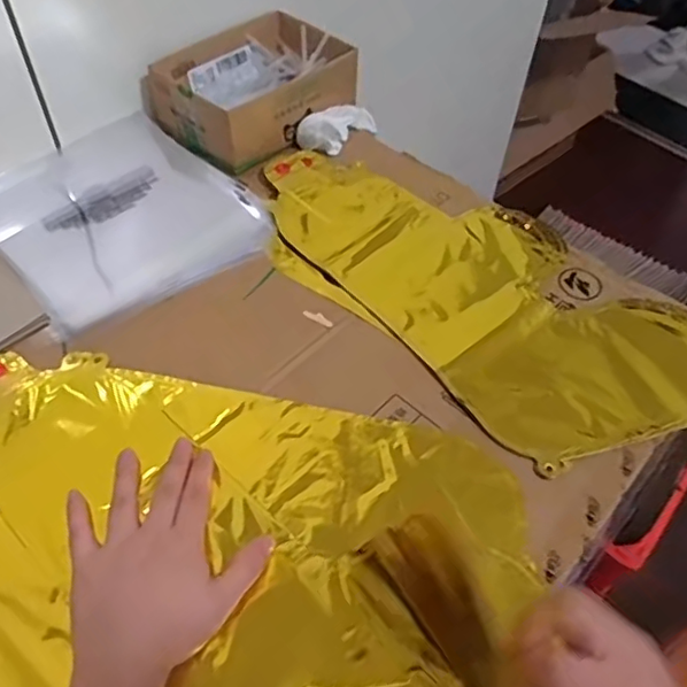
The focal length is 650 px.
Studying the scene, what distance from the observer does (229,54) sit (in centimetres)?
71.5

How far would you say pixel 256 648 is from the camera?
0.382 m

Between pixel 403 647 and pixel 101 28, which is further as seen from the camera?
pixel 101 28

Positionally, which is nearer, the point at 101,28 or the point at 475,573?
the point at 475,573

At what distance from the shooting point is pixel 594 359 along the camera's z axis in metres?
0.517

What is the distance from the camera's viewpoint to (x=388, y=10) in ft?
4.437

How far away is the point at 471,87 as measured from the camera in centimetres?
141.0

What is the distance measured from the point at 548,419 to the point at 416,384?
102 millimetres

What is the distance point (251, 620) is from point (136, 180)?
445 mm

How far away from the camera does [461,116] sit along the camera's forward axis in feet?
4.812

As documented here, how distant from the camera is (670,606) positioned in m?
1.304

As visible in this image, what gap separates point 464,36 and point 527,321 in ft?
3.301

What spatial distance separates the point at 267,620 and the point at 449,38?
1272 millimetres

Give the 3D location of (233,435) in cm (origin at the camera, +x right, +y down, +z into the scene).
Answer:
(-8.0, 6.7, 46.8)

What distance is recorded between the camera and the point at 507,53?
1319mm

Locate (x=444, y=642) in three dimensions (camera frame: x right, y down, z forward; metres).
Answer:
(0.059, 0.175, 0.376)

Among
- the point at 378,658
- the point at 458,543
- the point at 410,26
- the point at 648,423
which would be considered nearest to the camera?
the point at 378,658

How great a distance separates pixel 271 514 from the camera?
16.96 inches

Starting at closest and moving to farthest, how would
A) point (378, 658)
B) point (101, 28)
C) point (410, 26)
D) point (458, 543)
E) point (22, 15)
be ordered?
point (378, 658) → point (458, 543) → point (22, 15) → point (101, 28) → point (410, 26)

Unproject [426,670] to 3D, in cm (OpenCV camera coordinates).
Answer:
(4.8, 18.9, 37.3)

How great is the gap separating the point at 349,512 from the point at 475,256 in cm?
27.6

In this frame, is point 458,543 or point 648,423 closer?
point 458,543

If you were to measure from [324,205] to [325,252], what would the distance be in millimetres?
63
